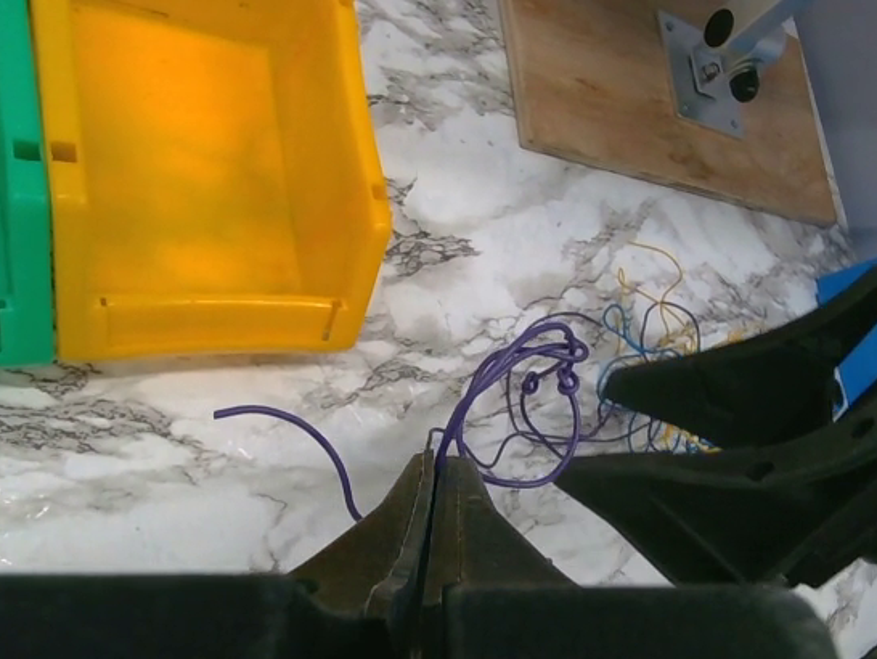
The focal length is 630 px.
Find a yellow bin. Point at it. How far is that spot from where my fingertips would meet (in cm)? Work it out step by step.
Where the fingertips would meet: pixel (444, 472), depth: about 14.9 cm
Yellow bin: pixel (222, 221), depth: about 29.9 cm
Ahead = object depth - fingertip depth = 29.9 - 14.9 = 15.0 cm
Right of the fingertips: about -11.3 cm
Down from the fingertips: about -10.1 cm
Distance = sqrt(ahead^2 + right^2 + down^2) = sqrt(15.0^2 + (-11.3)^2 + (-10.1)^2) = 21.3 cm
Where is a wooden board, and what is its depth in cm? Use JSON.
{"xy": [593, 100], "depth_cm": 46.8}
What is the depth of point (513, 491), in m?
0.37
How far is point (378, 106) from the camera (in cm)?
36.8
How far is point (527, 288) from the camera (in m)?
0.41
